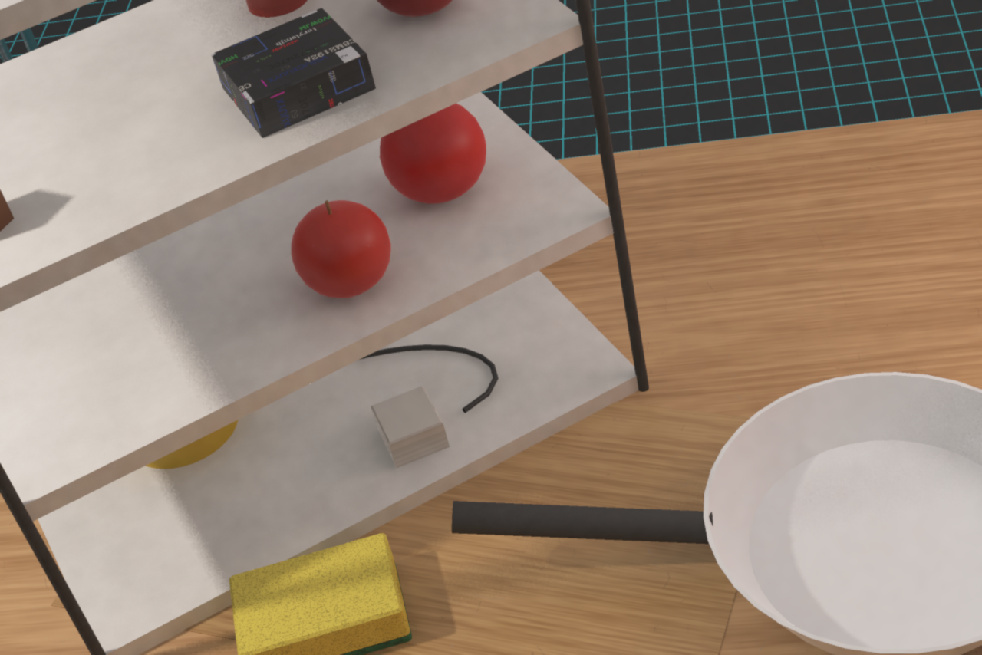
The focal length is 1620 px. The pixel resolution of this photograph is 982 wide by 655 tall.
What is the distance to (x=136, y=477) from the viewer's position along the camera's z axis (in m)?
1.232

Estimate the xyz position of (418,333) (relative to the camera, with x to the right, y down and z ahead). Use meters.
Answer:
(-0.058, 0.005, 1.298)

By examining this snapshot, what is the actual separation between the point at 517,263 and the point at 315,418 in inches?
9.50

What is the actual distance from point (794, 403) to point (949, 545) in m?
0.145

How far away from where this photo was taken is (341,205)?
3.536 ft

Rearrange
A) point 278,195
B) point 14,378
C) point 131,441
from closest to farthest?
1. point 131,441
2. point 14,378
3. point 278,195

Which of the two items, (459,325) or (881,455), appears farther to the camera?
(459,325)

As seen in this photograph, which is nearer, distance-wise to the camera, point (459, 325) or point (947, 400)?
point (947, 400)

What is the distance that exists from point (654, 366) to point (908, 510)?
238 mm

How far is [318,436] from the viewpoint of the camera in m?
1.230

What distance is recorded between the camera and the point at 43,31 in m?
3.464

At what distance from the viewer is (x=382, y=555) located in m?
1.104

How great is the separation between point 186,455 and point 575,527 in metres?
0.330

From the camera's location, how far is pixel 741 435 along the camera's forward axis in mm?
1117

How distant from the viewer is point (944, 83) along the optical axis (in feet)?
9.068

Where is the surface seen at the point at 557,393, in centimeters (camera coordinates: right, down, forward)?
(5.0, 5.0, 121.9)

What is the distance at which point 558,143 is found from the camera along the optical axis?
2831mm
